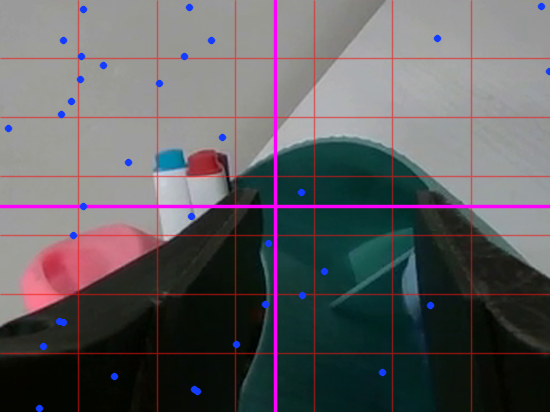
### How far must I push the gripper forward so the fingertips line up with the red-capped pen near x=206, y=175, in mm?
That'd be 46 millimeters.

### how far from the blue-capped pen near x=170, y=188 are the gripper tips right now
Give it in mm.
Estimated at 102 millimeters.

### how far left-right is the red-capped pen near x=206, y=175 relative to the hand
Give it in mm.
46 millimeters left or so.

